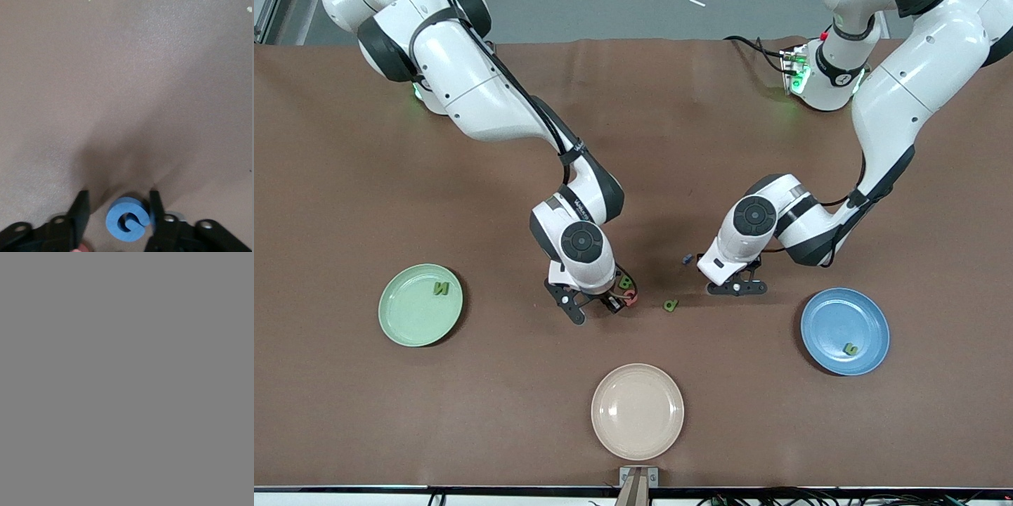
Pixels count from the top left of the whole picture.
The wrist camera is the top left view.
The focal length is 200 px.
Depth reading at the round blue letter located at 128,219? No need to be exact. Around 15 cm.
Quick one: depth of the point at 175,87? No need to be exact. Around 14 cm.
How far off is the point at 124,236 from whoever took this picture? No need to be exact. Around 15 cm.
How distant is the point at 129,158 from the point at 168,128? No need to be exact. Around 4 cm.
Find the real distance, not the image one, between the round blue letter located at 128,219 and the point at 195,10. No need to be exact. Around 16 cm.
